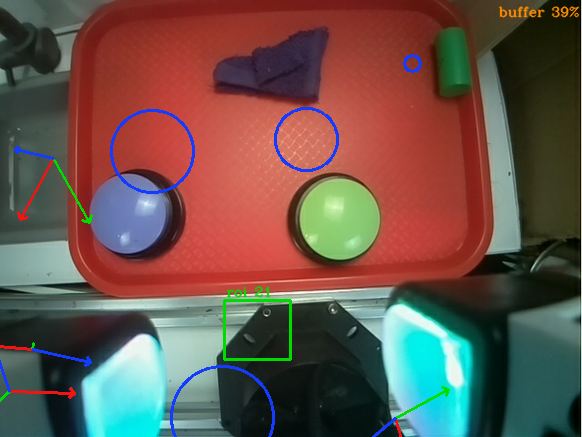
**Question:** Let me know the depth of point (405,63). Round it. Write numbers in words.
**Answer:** thirty centimetres

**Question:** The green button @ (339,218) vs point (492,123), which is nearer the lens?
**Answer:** the green button @ (339,218)

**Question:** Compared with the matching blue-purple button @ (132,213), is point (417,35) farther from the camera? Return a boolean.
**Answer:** true

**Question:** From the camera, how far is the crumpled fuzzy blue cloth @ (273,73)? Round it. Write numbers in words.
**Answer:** twenty-eight centimetres

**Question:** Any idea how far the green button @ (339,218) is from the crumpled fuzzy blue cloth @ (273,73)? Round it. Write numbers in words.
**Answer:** fifteen centimetres

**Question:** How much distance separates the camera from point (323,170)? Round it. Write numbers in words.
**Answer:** thirty centimetres

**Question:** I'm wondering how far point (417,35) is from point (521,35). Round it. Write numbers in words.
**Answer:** twelve centimetres

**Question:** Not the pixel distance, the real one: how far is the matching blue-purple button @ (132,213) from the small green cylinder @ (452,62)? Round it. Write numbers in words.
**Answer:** thirty-four centimetres

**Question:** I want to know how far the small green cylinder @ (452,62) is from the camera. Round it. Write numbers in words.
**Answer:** twenty-eight centimetres

